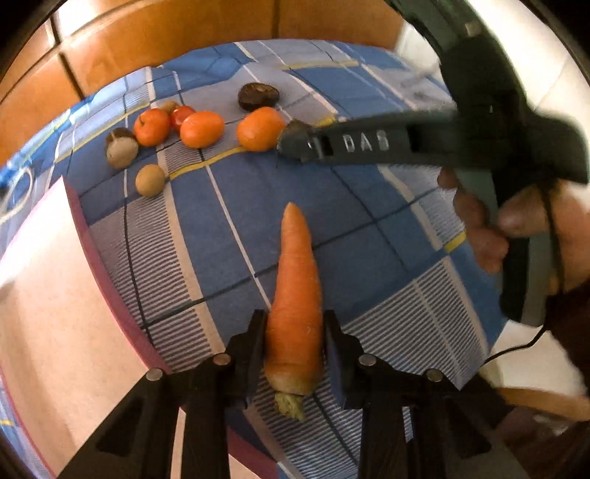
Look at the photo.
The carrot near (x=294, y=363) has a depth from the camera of 9.4 cm.
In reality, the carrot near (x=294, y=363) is 2.6 cm wide.
